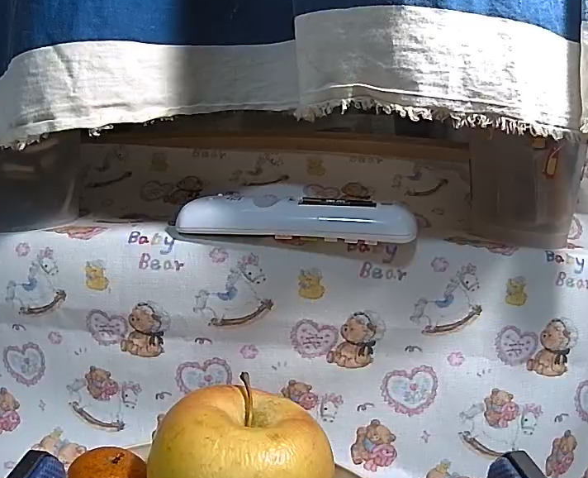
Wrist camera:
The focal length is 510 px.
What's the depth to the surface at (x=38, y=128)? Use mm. ~235 mm
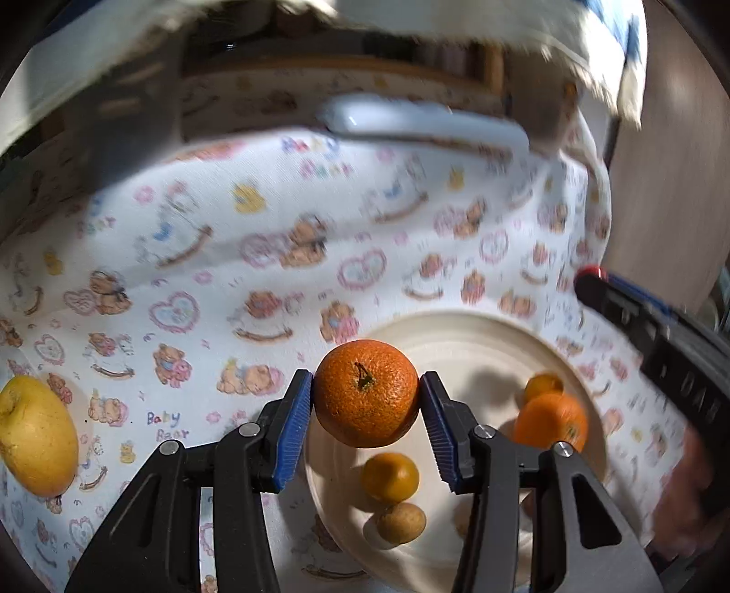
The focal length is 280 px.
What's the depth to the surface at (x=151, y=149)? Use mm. ~104 mm
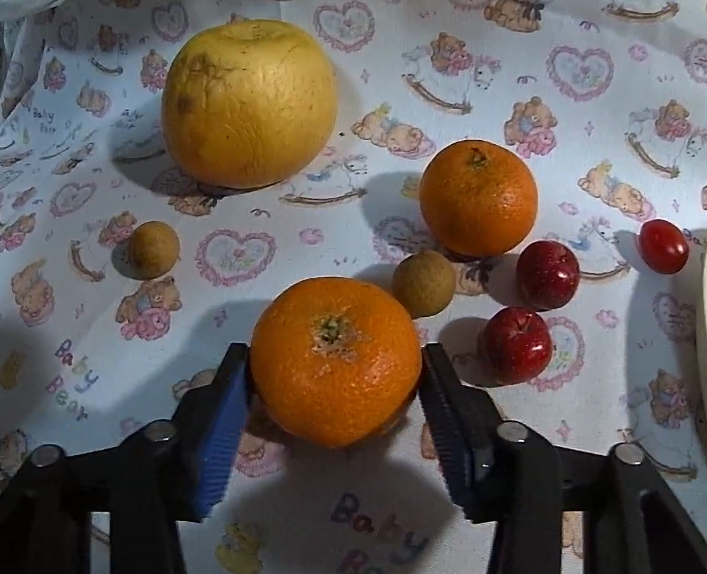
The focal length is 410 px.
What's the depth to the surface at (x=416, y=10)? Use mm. ~175 mm
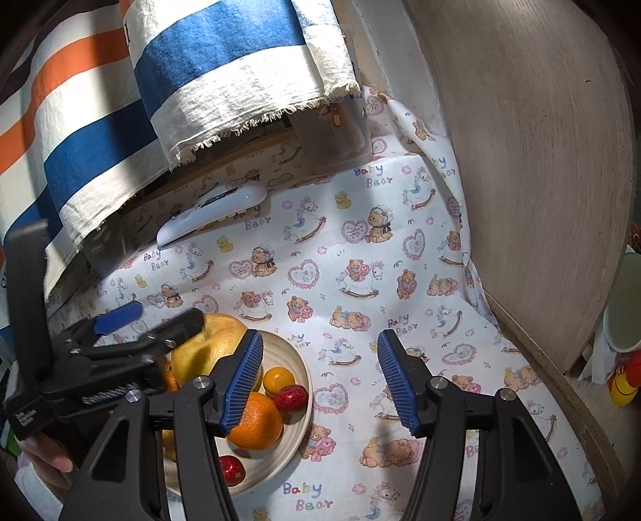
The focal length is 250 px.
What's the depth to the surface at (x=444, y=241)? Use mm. ~266 mm
